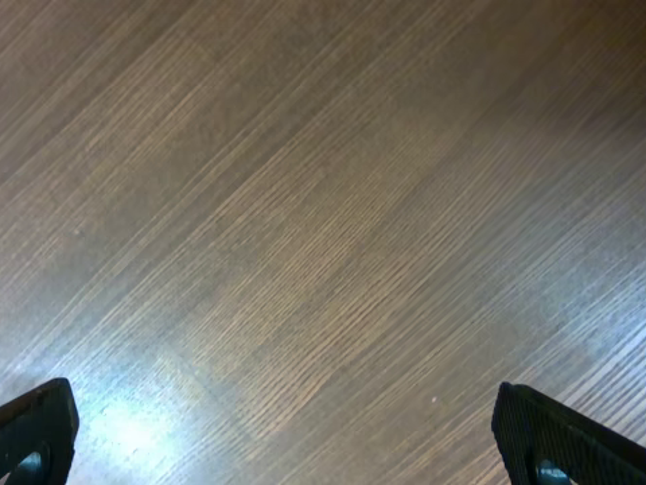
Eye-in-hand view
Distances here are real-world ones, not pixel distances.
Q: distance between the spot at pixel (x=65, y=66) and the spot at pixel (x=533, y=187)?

34.2 centimetres.

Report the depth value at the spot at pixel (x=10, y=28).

30.5 centimetres.

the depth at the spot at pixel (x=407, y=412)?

30.5 centimetres.

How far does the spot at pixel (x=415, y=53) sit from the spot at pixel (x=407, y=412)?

24.7 centimetres.

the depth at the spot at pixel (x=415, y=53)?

30.1 centimetres.

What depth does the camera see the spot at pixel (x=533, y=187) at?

30.1 centimetres.

